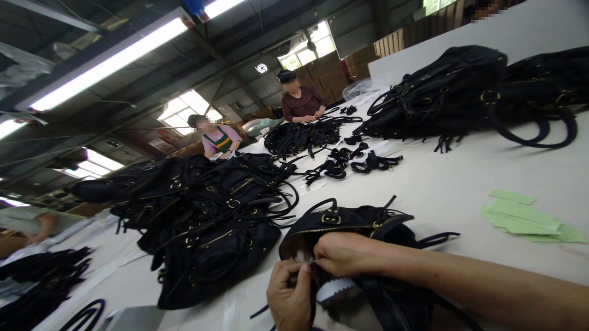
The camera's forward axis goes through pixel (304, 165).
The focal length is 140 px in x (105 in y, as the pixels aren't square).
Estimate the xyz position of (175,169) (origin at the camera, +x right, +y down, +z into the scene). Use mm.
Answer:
(-537, 20, 600)

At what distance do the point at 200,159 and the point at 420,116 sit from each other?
2.734 feet

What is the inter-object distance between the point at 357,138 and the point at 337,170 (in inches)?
12.65

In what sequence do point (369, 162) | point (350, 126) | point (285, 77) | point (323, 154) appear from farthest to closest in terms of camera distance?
point (285, 77) → point (350, 126) → point (323, 154) → point (369, 162)

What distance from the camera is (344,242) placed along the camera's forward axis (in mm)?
227

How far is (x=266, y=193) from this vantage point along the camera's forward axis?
0.576 m

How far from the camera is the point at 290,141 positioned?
96.6 centimetres

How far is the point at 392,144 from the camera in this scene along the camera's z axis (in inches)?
23.64

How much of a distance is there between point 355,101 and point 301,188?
4.175 ft

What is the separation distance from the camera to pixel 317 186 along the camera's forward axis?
56.3 centimetres

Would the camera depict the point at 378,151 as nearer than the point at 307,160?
Yes

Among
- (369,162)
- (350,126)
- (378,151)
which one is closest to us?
(369,162)

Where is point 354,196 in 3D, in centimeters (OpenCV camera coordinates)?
(14.6, 12.0, 42.0)

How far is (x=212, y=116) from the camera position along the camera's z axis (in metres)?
7.265

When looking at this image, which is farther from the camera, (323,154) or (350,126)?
(350,126)

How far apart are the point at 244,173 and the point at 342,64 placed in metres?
4.791

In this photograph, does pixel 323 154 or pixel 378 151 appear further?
pixel 323 154

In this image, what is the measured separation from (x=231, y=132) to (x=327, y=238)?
1743 millimetres

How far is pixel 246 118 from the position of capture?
722.0 centimetres

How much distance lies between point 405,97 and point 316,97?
4.099 ft

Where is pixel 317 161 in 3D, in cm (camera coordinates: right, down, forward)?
(6.3, -2.4, 73.4)

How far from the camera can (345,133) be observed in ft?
2.890

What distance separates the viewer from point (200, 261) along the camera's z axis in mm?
400
